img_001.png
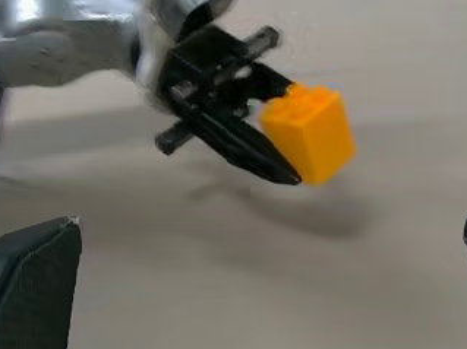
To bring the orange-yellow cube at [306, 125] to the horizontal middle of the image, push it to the left.
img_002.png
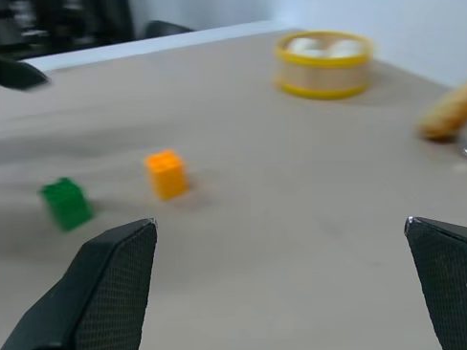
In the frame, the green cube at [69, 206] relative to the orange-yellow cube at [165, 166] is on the left.
